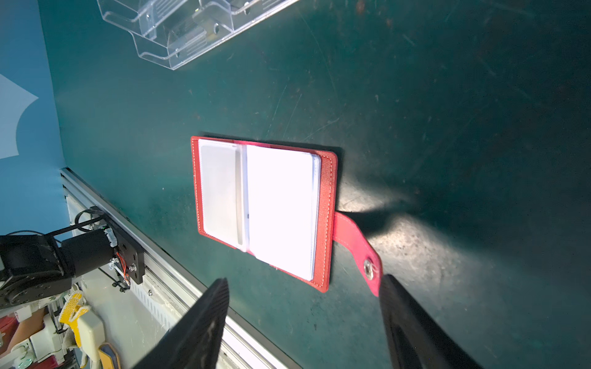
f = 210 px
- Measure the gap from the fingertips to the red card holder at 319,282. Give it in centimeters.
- 7.8 cm
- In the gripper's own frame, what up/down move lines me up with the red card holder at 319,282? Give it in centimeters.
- down by 5.6 cm
